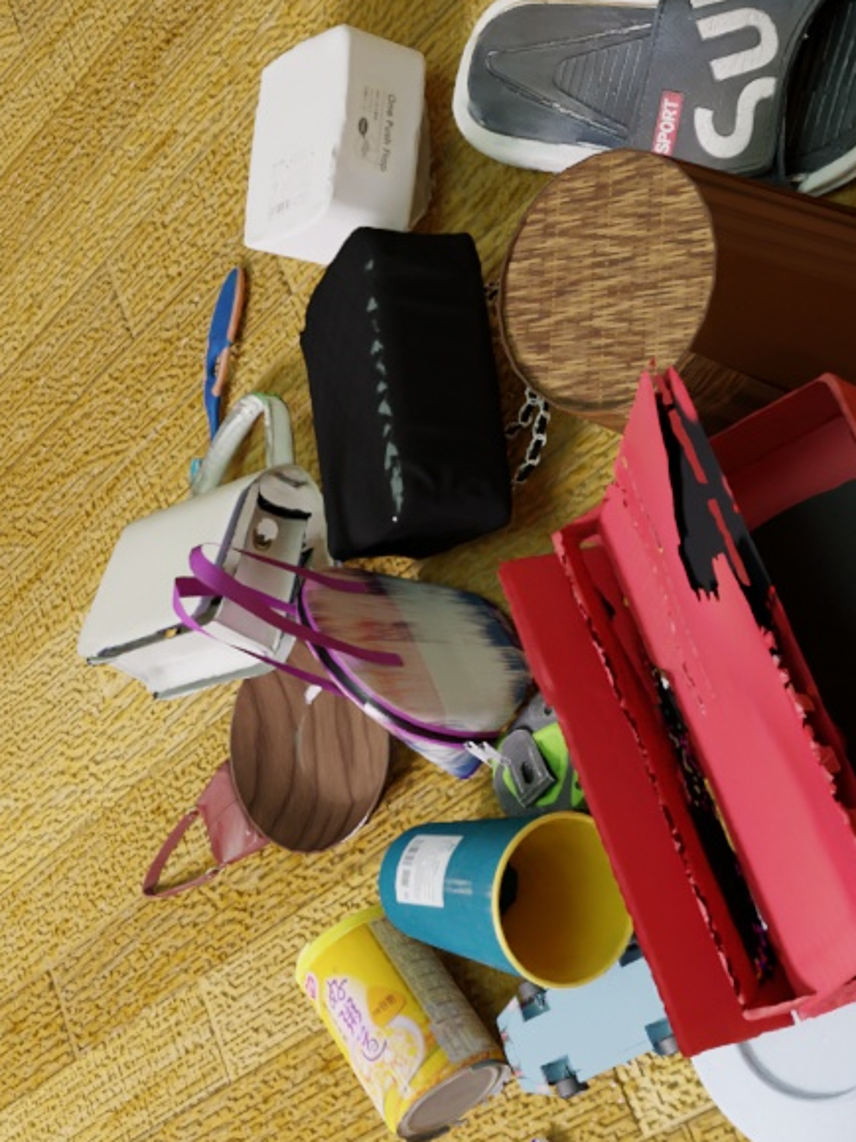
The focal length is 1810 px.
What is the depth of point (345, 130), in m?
0.924
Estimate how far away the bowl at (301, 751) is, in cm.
97.1
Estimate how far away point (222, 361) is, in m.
1.052
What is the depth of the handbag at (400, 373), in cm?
91.9
